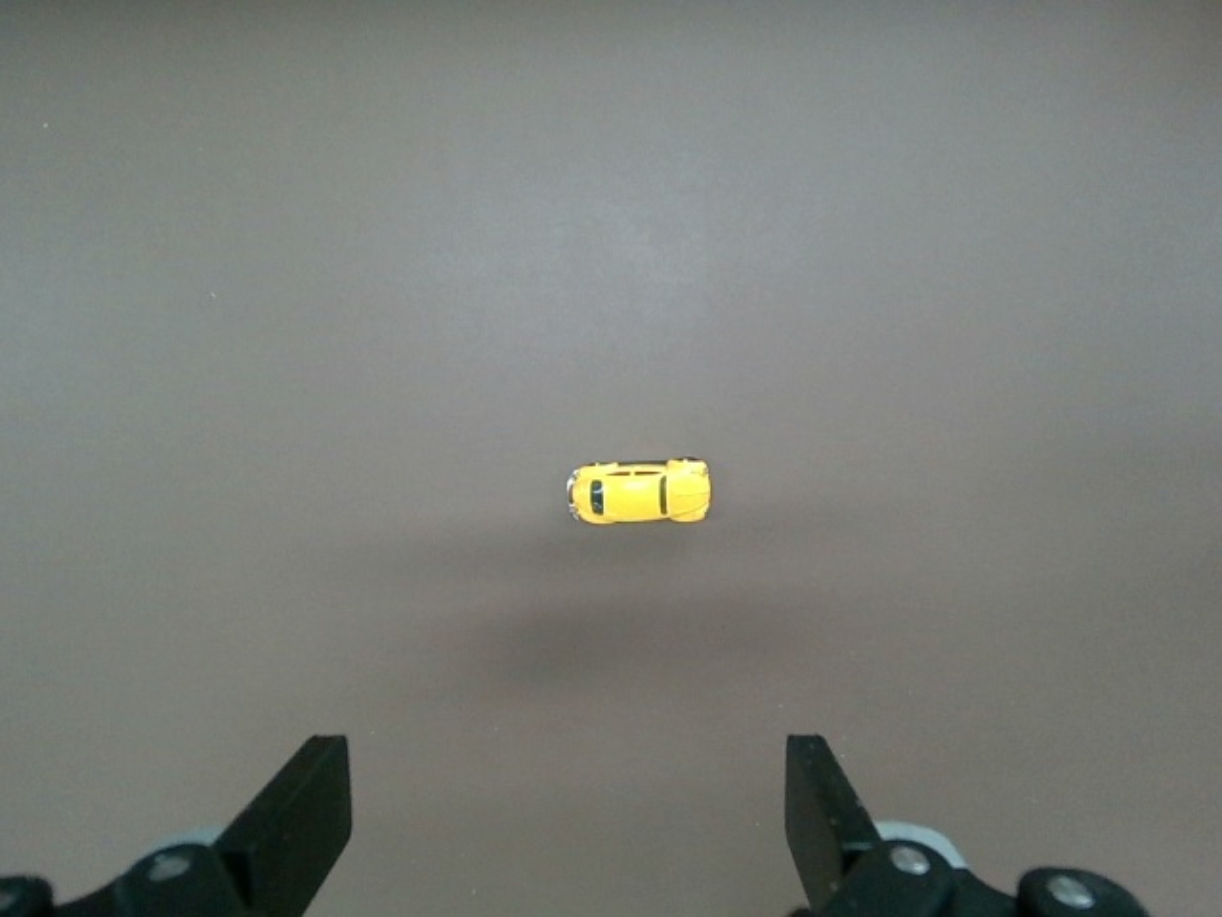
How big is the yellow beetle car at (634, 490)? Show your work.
Actual span ≈ 10.9 cm
Endpoints: (567, 492), (711, 489)
Span in pixels = √((711 - 567)² + (492 - 489)²) = 144 px
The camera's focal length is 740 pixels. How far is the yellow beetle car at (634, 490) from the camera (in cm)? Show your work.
Depth = focal length · actual span / span in pixels = 740 · 10.9 / 144 = 56.0 cm
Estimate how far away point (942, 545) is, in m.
0.592
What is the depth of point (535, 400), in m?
0.580
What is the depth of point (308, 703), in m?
0.615
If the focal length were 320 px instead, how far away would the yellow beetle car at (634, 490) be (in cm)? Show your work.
Depth = focal length · actual span / span in pixels = 320 · 10.9 / 144 = 24.2 cm
